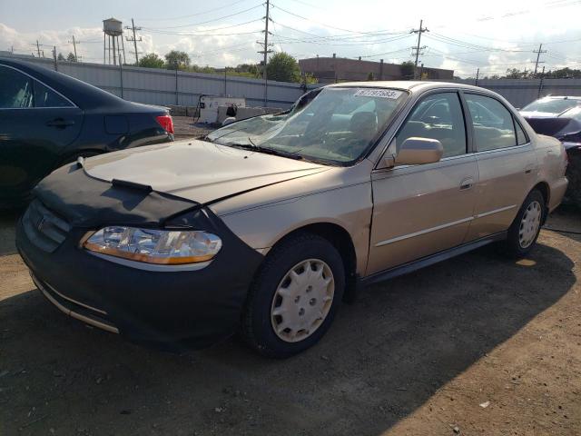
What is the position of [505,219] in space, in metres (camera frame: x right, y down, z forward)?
(1.94, 0.01, 4.15)

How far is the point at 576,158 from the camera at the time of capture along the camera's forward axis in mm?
6258

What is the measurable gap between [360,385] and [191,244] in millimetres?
1200

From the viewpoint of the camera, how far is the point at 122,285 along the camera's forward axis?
2061 millimetres

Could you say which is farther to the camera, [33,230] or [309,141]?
[309,141]

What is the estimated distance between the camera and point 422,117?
3354 mm

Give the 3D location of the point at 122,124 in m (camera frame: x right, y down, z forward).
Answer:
(-1.76, -0.97, 4.79)

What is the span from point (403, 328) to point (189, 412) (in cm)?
158

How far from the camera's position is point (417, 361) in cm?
275

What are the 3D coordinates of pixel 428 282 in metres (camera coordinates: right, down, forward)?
(1.19, 0.55, 3.97)

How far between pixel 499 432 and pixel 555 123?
6586 mm

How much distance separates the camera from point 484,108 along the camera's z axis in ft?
13.1

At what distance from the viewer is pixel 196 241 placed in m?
2.14

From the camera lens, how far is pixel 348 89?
3.68 metres

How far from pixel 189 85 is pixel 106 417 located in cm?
2975

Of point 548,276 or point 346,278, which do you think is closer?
point 346,278

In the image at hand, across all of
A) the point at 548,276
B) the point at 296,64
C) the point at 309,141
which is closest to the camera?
the point at 309,141

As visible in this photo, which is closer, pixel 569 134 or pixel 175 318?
pixel 175 318

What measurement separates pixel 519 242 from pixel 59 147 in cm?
455

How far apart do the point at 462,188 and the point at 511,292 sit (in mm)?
1084

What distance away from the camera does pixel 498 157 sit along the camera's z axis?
12.7 ft

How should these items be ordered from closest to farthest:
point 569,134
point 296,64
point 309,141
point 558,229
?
point 309,141, point 558,229, point 569,134, point 296,64

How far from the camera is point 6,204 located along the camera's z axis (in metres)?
4.32
